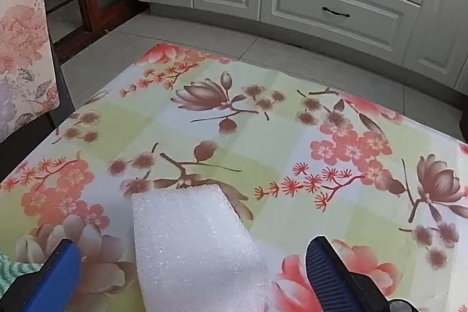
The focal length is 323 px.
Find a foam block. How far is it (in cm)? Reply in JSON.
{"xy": [200, 285], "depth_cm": 12.0}
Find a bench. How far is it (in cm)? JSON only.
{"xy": [375, 232], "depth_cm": 18.5}
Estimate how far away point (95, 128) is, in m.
0.26
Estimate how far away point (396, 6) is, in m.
1.05
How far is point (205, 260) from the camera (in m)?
0.13
